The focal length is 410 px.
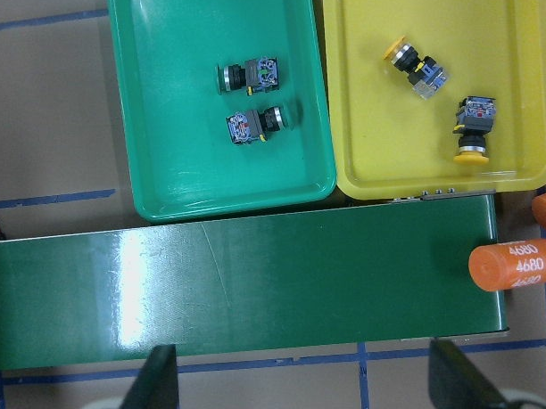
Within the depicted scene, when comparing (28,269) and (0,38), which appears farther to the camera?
(0,38)

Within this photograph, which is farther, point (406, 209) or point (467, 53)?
point (467, 53)

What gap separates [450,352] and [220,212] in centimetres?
39.5

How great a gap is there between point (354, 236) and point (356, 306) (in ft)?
0.256

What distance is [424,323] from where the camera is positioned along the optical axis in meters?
0.457

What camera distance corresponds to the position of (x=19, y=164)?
0.551 metres

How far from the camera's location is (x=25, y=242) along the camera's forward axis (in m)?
0.474

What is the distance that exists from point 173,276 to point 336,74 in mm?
309

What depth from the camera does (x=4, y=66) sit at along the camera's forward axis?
0.548 metres

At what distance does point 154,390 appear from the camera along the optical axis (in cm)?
11.8

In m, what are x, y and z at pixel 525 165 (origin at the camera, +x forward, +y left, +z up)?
(0.513, -0.312, 0.048)

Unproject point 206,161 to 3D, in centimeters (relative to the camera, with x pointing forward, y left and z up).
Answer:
(53.7, 8.6, 5.6)

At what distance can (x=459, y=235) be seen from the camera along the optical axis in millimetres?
456

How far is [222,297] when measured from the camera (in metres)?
0.468

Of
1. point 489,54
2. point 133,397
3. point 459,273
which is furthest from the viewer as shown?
point 489,54

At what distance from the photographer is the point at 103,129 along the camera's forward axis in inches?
21.45

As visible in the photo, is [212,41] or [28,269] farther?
[212,41]

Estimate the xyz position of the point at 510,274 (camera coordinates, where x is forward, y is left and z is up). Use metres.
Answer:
(0.420, -0.240, -0.070)

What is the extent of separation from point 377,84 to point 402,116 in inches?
2.03

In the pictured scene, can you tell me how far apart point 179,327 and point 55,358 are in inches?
5.91

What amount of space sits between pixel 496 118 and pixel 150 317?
48.5cm

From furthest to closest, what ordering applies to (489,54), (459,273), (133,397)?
(489,54), (459,273), (133,397)

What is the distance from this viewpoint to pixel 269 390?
53.8 cm
